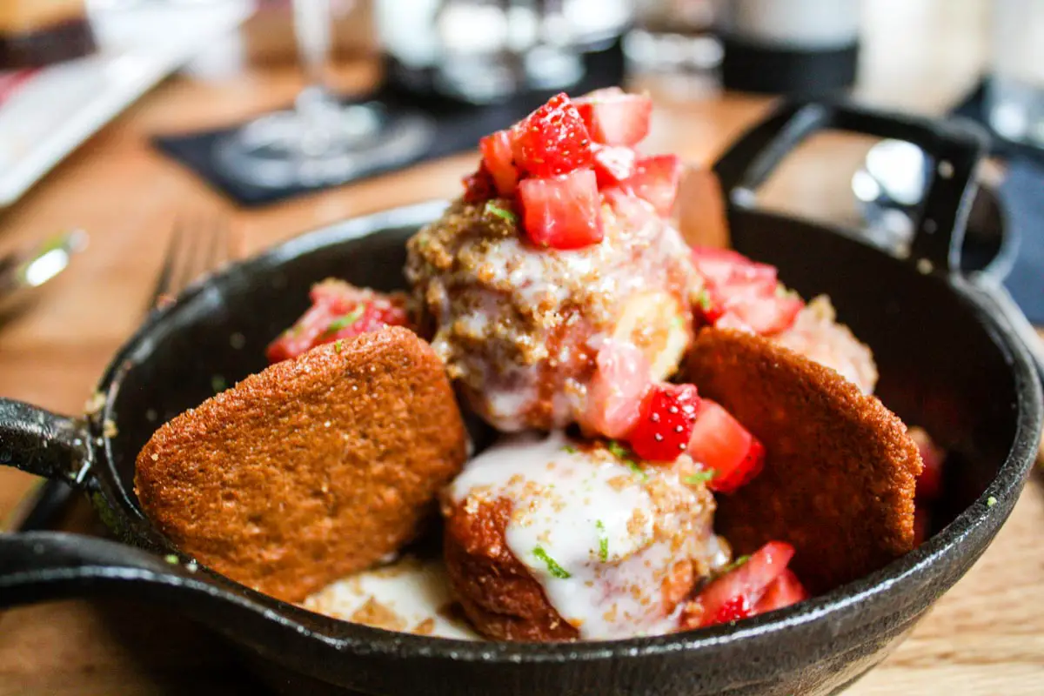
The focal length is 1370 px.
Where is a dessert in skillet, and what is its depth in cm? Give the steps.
Location: (581, 402)
Endpoints: (143, 451), (926, 439)
Apparent span = √((926 - 143)² + (451 - 439)²) = 783 px
Actual span ≈ 12.0 cm
Depth = focal length · actual span / apparent span = 1370 · 12.0 / 783 = 21.0 cm
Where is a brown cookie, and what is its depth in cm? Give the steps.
Location: (307, 465)
Endpoints: (160, 528), (454, 399)
Apparent span = √((454 - 160)² + (528 - 399)²) = 321 px
Actual span ≈ 4.8 cm
Depth = focal length · actual span / apparent span = 1370 · 4.8 / 321 = 20.5 cm
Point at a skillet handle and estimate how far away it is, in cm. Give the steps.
Location: (844, 116)
Endpoints: (741, 137), (975, 187)
Apparent span = √((975 - 741)² + (187 - 137)²) = 239 px
Actual span ≈ 4.4 cm
Depth = focal length · actual span / apparent span = 1370 · 4.4 / 239 = 25.2 cm
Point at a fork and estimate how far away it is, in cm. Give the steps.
Location: (176, 277)
Endpoints: (25, 530), (213, 217)
Apparent span = √((213 - 25)² + (530 - 217)²) = 365 px
Actual span ≈ 8.5 cm
Depth = focal length · actual span / apparent span = 1370 · 8.5 / 365 = 31.9 cm
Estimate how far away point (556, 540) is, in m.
0.20
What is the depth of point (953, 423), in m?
0.23
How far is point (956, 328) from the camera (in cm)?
22.9
